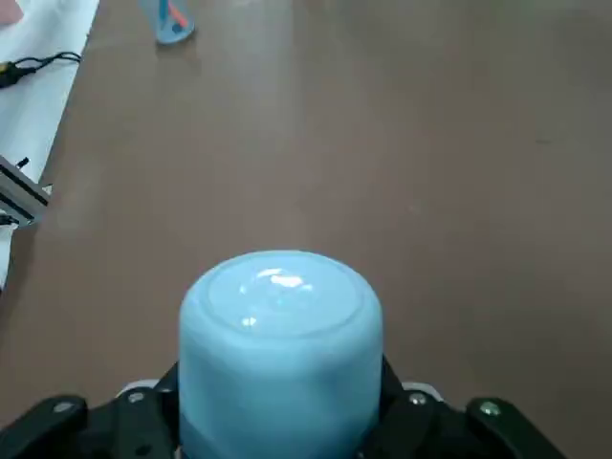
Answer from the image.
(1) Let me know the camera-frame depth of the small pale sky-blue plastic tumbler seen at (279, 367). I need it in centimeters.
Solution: 9 cm
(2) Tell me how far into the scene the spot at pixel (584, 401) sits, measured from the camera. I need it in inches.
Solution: 11 in
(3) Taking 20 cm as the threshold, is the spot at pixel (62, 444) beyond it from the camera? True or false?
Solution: false
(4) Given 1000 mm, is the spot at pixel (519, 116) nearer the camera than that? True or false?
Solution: true
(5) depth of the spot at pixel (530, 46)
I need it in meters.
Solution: 0.51 m
